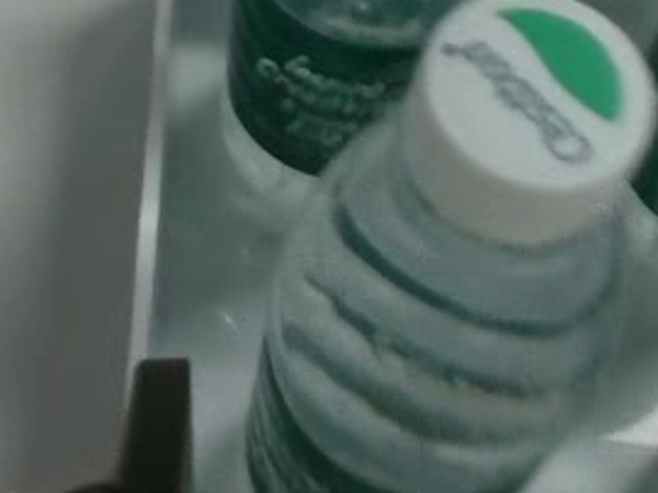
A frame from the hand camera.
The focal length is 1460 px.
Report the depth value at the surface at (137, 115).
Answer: About 40.0 centimetres from the camera.
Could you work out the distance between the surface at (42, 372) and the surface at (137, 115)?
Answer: roughly 7.7 centimetres
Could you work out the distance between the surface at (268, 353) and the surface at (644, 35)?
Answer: Roughly 20.0 centimetres.
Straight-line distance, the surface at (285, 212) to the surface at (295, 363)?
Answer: Straight line: 13.5 centimetres.
